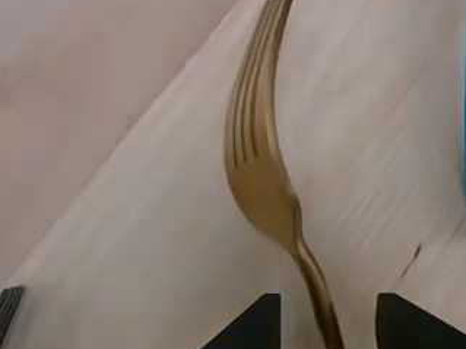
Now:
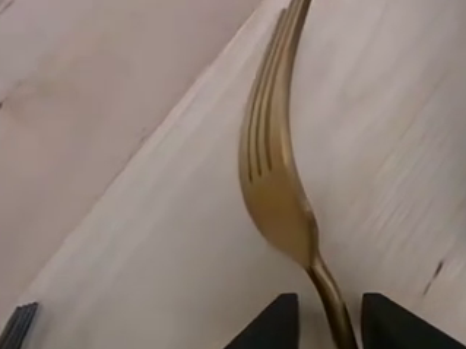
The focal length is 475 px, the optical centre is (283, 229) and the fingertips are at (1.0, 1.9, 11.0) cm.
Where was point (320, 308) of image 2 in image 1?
[304, 293]
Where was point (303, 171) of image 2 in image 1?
[287, 158]
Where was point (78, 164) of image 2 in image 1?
[64, 150]
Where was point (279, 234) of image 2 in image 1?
[264, 219]
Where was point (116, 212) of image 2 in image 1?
[102, 198]
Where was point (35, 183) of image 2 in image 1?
[22, 169]
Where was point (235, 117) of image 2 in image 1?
[221, 104]
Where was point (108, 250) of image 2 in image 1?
[95, 236]
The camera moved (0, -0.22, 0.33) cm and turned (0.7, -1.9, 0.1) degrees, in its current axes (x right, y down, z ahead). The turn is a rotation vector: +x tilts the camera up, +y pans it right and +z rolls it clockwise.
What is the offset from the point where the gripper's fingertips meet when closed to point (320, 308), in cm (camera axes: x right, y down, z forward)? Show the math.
Same point in image 1: (304, 293)
Lens distortion: small
Without the rotation = (304, 293) rotated by (-0.7, 1.9, -0.1) degrees = (320, 299)
Shift in y = 299 - 308 = -9 px, too small to triangulate
Depth ~ 10.8 cm
Right of the camera = (x - centre x) * depth / focal length = (320 - 283) * 10.8 / 475 = 0.8 cm
Down from the camera = (y - centre y) * depth / focal length = (308 - 229) * 10.8 / 475 = 1.8 cm
Offset = (right, down, depth) - fingertips = (0.8, 1.8, 10.8) - (1.0, 1.9, 11.0) = (-0.2, -0.1, -0.2) cm
If I closed now, would that point be between the fingertips? yes
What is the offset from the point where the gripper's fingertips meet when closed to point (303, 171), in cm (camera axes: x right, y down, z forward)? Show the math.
Same point in image 1: (287, 158)
Lens distortion: small
Without the rotation = (287, 158) rotated by (-0.7, 1.9, -0.1) degrees = (303, 164)
Shift in y = 164 - 171 = -7 px, too small to triangulate
Depth ~ 10.9 cm
Right of the camera = (x - centre x) * depth / focal length = (303 - 283) * 10.9 / 475 = 0.5 cm
Down from the camera = (y - centre y) * depth / focal length = (171 - 229) * 10.9 / 475 = -1.3 cm
Offset = (right, down, depth) - fingertips = (0.5, -1.3, 10.9) - (1.0, 1.9, 11.0) = (-0.5, -3.2, -0.1) cm
If I closed now, would that point be between the fingertips? no
